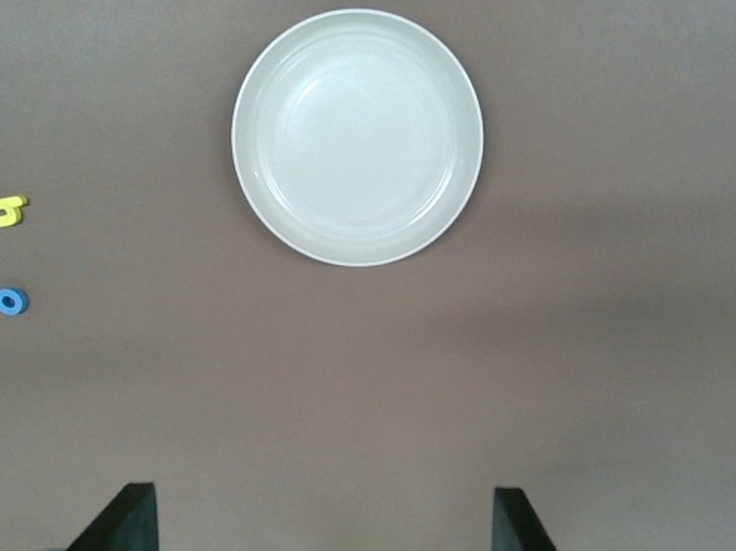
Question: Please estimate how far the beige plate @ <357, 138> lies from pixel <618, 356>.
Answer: It's about 31.5cm.

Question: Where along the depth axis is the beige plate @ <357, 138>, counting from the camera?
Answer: It's 47.4cm away.

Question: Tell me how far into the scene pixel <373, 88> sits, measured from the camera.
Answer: Around 46.2cm.

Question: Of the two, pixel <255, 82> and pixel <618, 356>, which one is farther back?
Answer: Looks like pixel <618, 356>.

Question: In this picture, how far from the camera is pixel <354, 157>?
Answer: It's about 47.8cm away.

